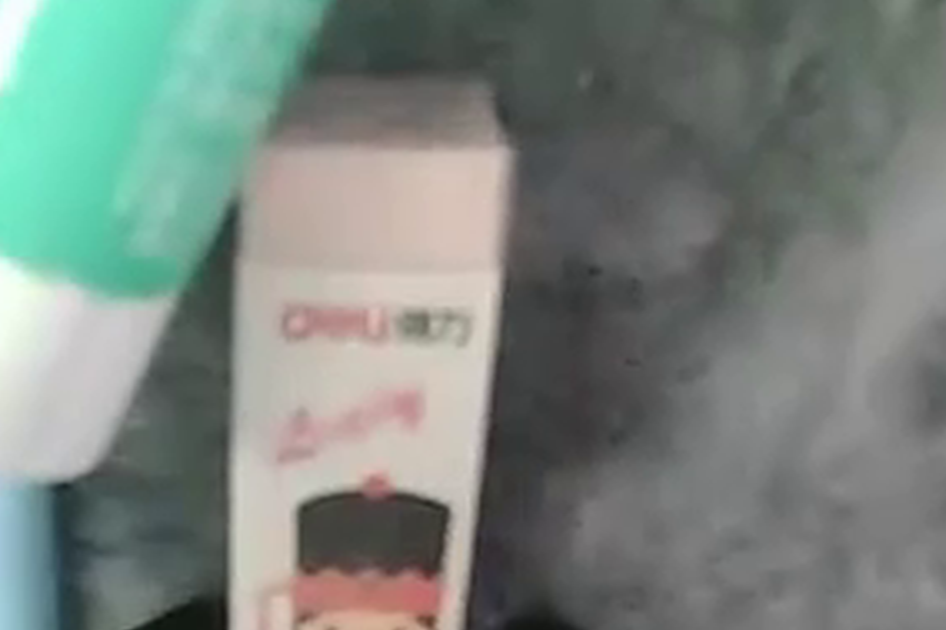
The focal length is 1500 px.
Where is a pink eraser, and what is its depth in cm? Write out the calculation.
Location: (371, 225)
Edges: (230, 478), (479, 501)
Size in the image = sqrt((479 - 230)^2 + (501 - 478)^2) = 250 px
Actual size ≈ 1.8 cm
Distance = focal length * actual size / size in the image = 1500 * 1.8 / 250 = 10.8 cm
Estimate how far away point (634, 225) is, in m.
0.105
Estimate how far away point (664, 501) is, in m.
0.116
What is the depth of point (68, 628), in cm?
12.7
